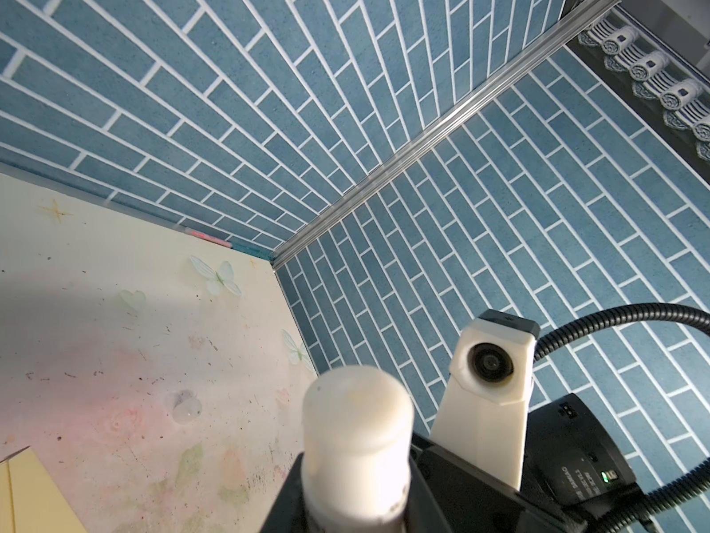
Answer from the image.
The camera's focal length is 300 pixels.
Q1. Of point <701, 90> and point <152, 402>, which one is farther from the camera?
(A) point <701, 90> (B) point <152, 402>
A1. A

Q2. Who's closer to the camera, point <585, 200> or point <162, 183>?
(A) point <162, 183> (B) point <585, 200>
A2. A

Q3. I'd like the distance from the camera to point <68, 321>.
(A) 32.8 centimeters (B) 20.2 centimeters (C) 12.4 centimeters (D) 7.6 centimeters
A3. A

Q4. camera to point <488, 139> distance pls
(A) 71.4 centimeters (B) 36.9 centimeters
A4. A

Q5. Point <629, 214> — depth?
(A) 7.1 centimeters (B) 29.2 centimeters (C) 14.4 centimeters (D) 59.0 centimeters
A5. D

